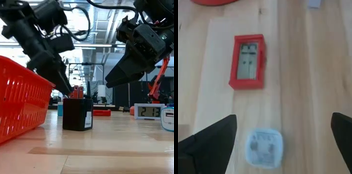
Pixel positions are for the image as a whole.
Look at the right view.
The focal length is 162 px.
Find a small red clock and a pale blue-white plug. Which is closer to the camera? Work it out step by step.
Small red clock: at (247, 61), depth: about 18.2 cm
Pale blue-white plug: at (264, 146), depth: about 12.8 cm
Comparison: 12.8 < 18.2
Closer to the camera: pale blue-white plug
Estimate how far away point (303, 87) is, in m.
0.174
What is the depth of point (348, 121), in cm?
9.0
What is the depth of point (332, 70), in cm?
17.5
